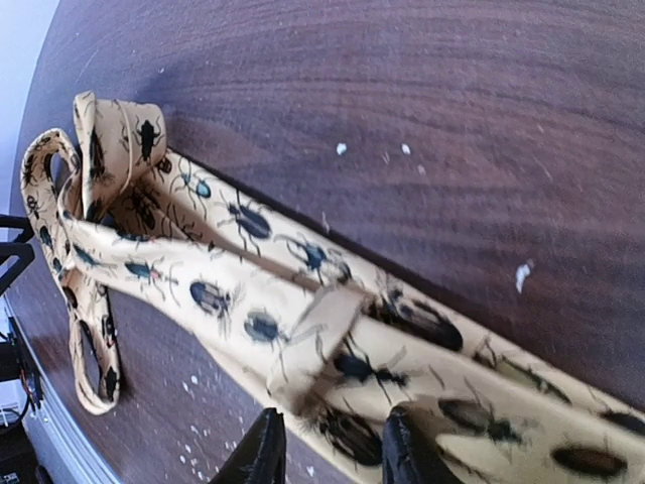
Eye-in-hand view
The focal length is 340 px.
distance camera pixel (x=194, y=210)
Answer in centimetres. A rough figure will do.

Roughly 13cm from the viewpoint.

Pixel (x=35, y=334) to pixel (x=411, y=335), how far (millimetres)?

My estimate is 472mm.

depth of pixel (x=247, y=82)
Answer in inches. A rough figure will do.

Roughly 5in from the viewpoint.

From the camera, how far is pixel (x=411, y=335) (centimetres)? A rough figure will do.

The depth is 9cm.

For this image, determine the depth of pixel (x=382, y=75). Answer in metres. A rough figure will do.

Roughly 0.10m.

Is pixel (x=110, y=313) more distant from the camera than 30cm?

No

